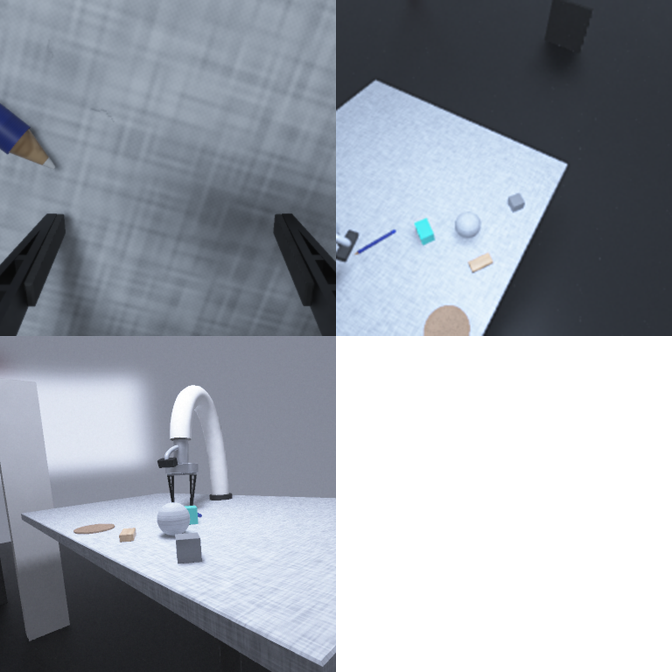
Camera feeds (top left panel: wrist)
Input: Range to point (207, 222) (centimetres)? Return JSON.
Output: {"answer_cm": 15.2}
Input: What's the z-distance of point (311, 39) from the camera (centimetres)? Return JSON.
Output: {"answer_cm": 13.6}
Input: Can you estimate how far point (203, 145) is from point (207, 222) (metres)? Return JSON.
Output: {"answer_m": 0.025}
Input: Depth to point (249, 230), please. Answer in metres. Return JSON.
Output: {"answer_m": 0.153}
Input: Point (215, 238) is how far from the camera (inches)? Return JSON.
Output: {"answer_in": 6.1}
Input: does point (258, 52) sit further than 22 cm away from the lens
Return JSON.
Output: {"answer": false}
